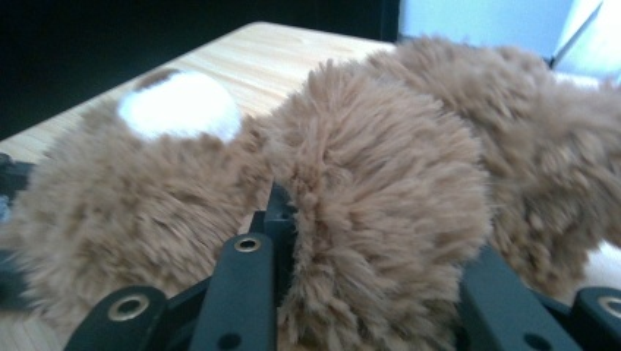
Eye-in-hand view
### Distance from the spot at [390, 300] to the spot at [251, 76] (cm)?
It's about 36.4 centimeters.

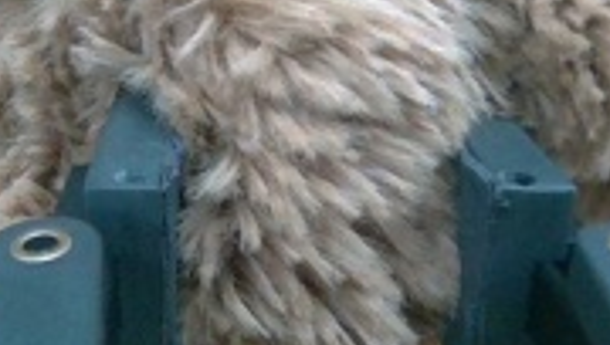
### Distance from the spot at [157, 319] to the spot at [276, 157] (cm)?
It's about 2.0 centimeters.

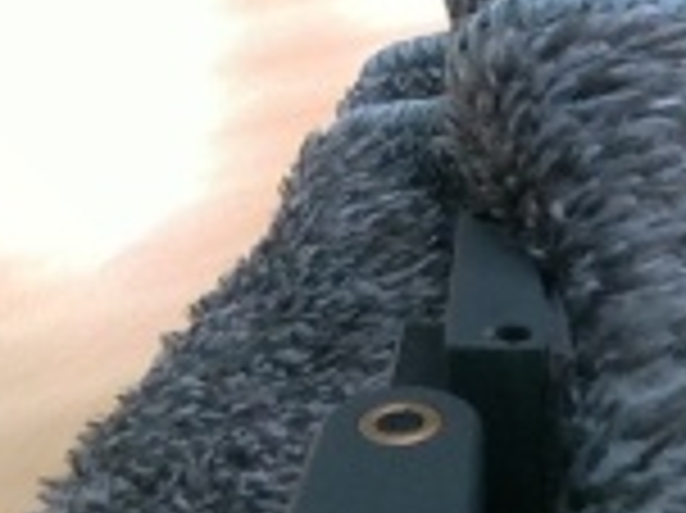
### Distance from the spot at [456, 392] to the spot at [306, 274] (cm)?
It's about 4.3 centimeters.

